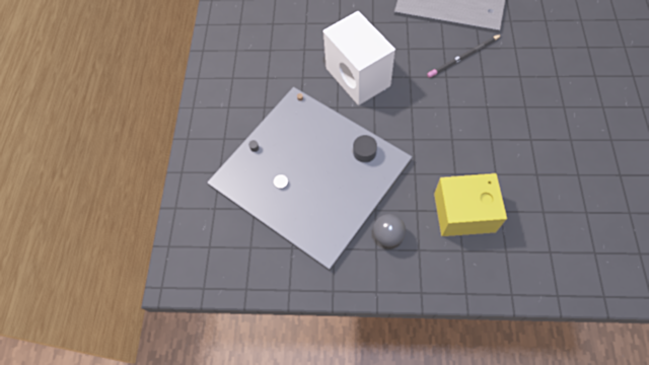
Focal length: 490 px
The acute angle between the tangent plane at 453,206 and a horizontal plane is 0°.
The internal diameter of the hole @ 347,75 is 4 centimeters.
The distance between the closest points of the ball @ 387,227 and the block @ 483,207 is 5 centimeters.
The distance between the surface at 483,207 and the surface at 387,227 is 11 centimeters.
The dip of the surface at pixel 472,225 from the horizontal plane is 89°.
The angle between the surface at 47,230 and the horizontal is 90°.
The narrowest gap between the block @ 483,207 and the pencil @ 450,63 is 18 centimeters.
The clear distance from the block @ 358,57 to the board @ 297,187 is 3 centimeters.
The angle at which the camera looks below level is 65°.
